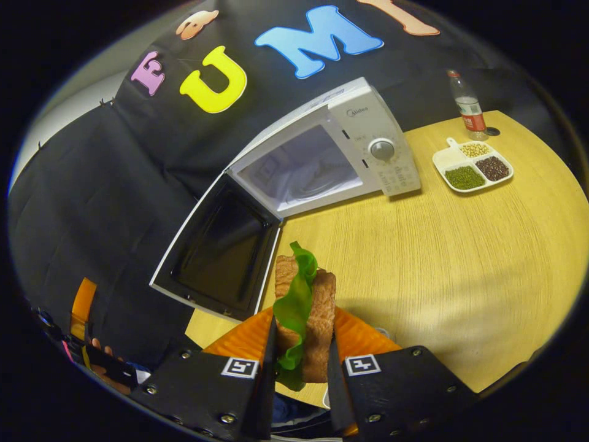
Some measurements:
Q: Give me the range from the camera to the spot at column 178, row 248. Measure in cm.
A: 30 cm
Q: Give me the range from the camera to the spot at column 427, row 245. Measure in cm.
A: 26 cm
Q: Give me the range from the camera to the spot at column 208, row 199. Measure in cm.
A: 39 cm
